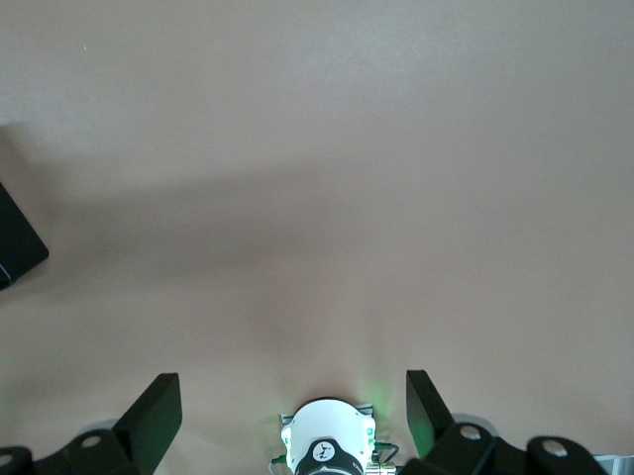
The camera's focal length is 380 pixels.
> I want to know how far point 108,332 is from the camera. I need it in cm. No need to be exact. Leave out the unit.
70
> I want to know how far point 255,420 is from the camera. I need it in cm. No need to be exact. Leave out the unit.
77
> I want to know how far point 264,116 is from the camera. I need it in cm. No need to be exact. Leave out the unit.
57
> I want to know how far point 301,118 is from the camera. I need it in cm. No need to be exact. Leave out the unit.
57
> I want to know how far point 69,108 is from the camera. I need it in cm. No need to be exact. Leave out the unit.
57
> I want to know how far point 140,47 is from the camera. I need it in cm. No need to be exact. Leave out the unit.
54
